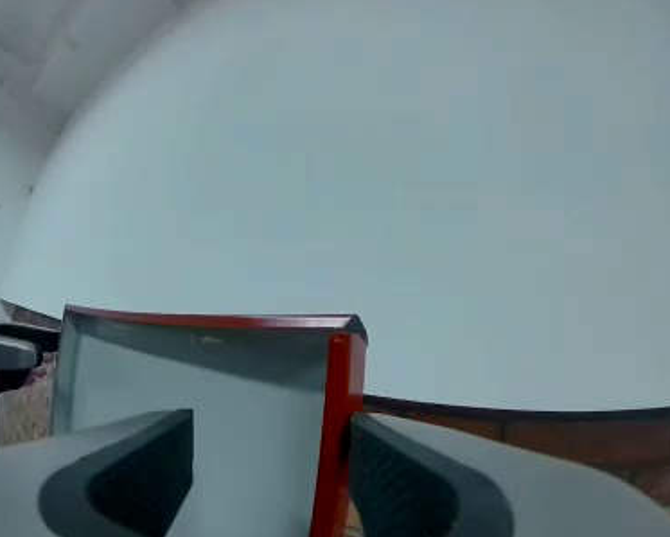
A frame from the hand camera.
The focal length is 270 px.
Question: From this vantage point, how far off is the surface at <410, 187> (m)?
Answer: approx. 0.257 m

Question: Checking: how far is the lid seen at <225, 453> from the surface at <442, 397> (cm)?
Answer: approx. 15.7 cm

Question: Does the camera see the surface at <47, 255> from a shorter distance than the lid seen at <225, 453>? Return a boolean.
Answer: false

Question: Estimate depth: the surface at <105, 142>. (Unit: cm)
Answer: approx. 68.6 cm

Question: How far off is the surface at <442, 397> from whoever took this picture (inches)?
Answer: approx. 7.6 in

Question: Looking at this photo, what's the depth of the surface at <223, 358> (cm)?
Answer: approx. 12.4 cm

